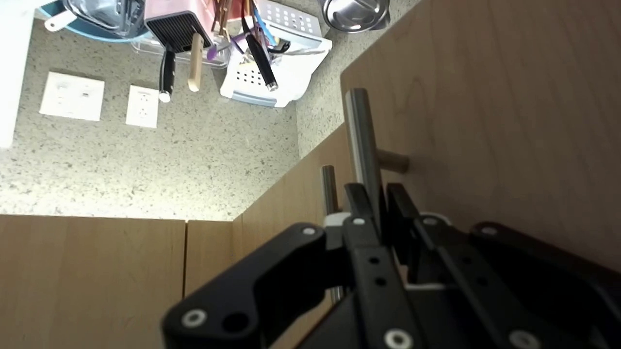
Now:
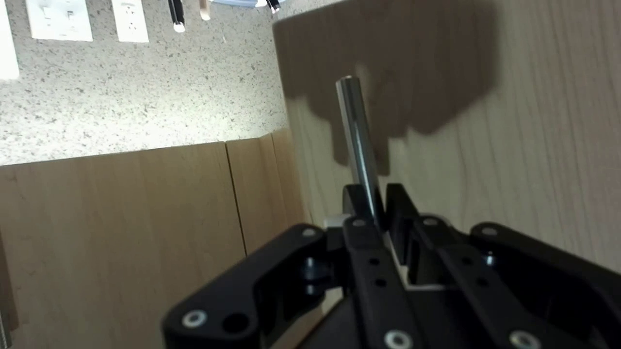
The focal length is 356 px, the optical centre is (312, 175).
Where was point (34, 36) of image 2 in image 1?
[41, 111]
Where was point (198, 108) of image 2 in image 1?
[192, 197]
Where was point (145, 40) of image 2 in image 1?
[153, 126]
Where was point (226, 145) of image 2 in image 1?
[187, 226]
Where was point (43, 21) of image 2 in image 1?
[56, 99]
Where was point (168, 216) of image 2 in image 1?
[80, 306]
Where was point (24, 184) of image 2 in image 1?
out of view
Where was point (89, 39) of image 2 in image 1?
[96, 119]
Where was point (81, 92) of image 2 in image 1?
[69, 166]
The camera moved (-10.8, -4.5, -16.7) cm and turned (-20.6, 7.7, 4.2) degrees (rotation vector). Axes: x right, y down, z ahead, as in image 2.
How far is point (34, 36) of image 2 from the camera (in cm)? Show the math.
In image 1: (41, 111)
Lens distortion: small
Without the rotation = (41, 111) rotated by (20.6, -7.7, -4.2) degrees = (-104, -28)
Disparity in x = -104 − 34 = -138 px
Pixels from centre = -104 − 312 = -416 px
Depth = (focal length × move right − pixels from centre × move ahead) ÷ disparity = (356 × (-10.8) − (-416) × (-16.7)) ÷ (-138) = (-3844.8 − 6947.2) ÷ (-138) = -10792 ÷ (-138) = 78.2 cm
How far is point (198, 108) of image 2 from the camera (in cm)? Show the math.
In image 1: (192, 197)
Lens distortion: small
Without the rotation = (192, 197) rotated by (20.6, -7.7, -4.2) degrees = (126, 75)
Disparity in x = 126 − 198 = -72 px
Pixels from centre = 126 − 312 = -186 px
Depth = (focal length × move right − pixels from centre × move ahead) ÷ disparity = (356 × (-10.8) − (-186) × (-16.7)) ÷ (-72) = (-3844.8 − 3106.2) ÷ (-72) = -6951 ÷ (-72) = 96.5 cm
